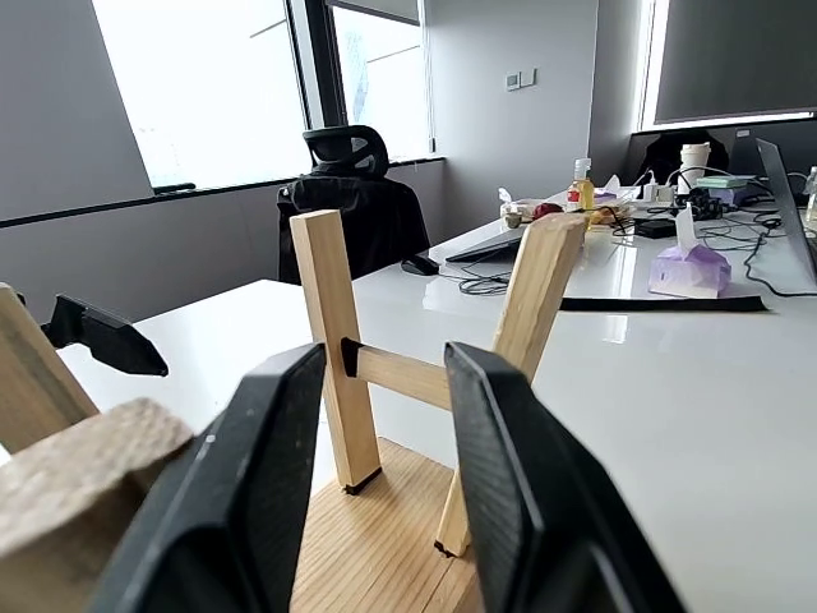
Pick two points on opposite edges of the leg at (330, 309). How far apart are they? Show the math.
Real size ~ 21.8 cm
Edge pixels: (314, 214), (361, 485)
Apparent size = sqrt((361 - 314)**2 + (485 - 214)**2) = 275 px
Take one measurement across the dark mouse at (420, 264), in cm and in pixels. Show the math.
Real size ~ 9.4 cm
Edge pixels: (401, 264), (438, 264)
Apparent size = 438 - 401 = 37 px
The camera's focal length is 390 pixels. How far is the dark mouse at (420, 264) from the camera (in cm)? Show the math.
Depth = focal length * real size / apparent size = 390 * 9.4 / 37 = 99.1 cm
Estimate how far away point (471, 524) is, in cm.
8.0
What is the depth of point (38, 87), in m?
1.092
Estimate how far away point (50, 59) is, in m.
1.099
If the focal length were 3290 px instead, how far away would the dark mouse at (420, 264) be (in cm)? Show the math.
Depth = focal length * real size / apparent size = 3290 * 9.4 / 37 = 835.8 cm
